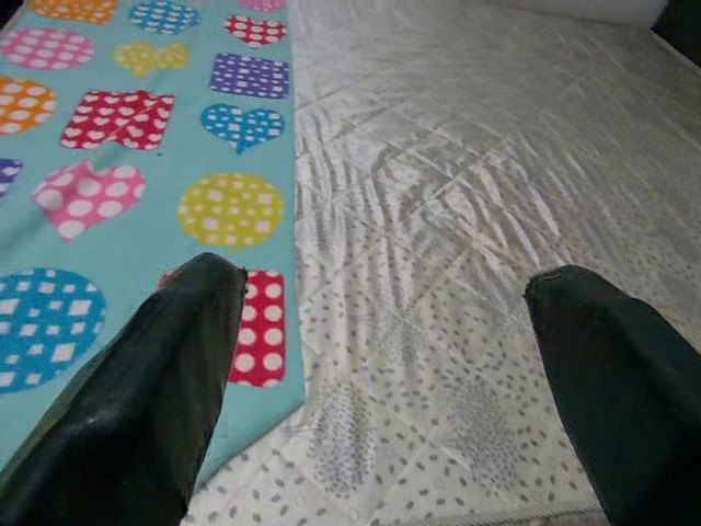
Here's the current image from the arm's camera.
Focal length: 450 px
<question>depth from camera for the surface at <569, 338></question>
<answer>86 millimeters</answer>
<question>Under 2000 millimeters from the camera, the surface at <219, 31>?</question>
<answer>yep</answer>
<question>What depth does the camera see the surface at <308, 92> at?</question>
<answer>800 millimeters</answer>
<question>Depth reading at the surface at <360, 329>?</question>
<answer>497 millimeters</answer>
